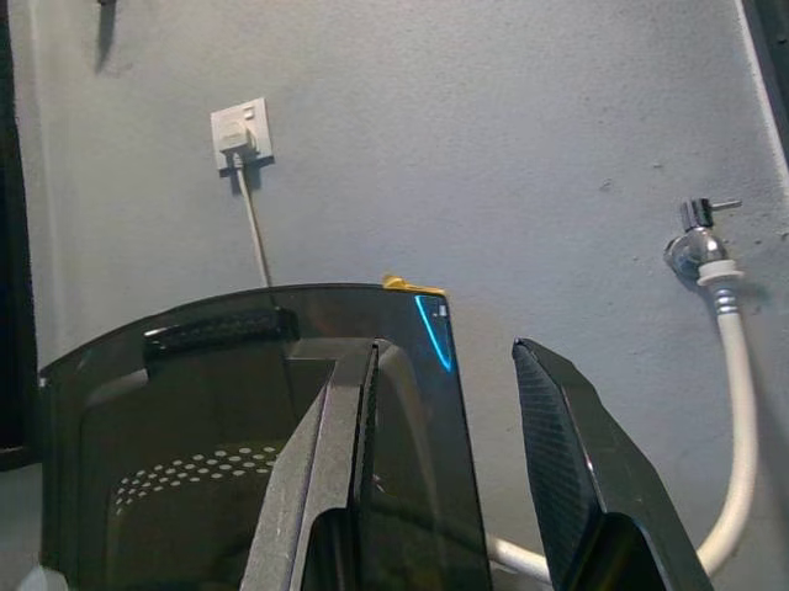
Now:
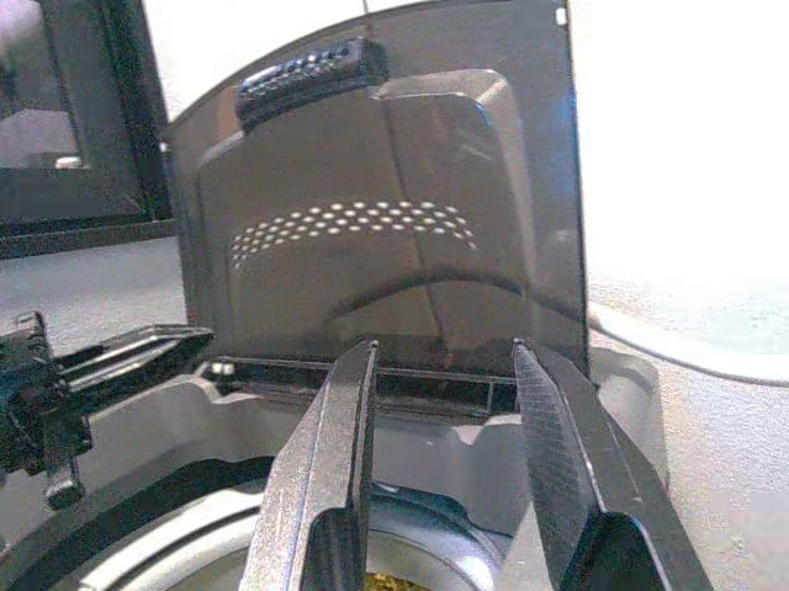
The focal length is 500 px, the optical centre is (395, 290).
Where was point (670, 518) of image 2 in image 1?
on the gripper
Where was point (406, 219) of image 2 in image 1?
hidden
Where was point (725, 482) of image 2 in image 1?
out of view
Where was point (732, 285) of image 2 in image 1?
hidden
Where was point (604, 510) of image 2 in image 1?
on the gripper
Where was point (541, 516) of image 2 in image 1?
on the gripper
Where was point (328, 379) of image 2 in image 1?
on the gripper
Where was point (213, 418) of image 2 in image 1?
out of view
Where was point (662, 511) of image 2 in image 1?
on the gripper
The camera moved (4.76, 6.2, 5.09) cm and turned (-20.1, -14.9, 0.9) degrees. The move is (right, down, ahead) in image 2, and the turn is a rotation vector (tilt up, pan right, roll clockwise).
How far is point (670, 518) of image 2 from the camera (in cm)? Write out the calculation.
Match in image 1: it moves with the camera, so can't triangulate
Depth: about 6.4 cm
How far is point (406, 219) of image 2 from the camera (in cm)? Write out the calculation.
Match in image 1: hidden, so can't triangulate
Depth: about 38.7 cm
